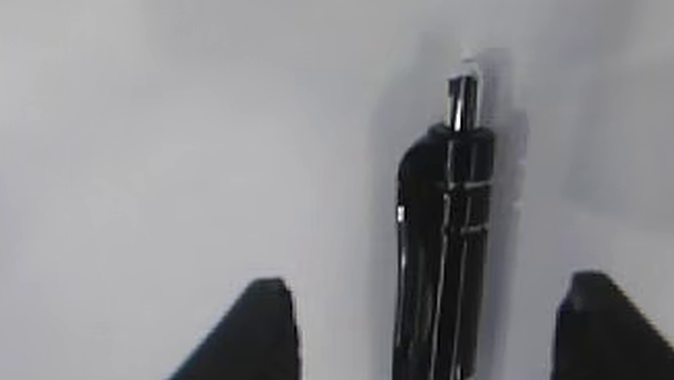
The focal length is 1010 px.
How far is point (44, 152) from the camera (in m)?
0.181
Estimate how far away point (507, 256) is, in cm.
17.9
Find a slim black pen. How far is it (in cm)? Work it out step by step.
Position in the image: (444, 360)
Endpoints: (393, 345), (478, 350)
Size in the image = √((478 - 393)² + (350 - 345)²) = 85 px
Physical size ≈ 1.5 cm
Depth = focal length × physical size / size in the image = 1010 × 1.5 / 85 = 17.8 cm
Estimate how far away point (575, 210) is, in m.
0.177
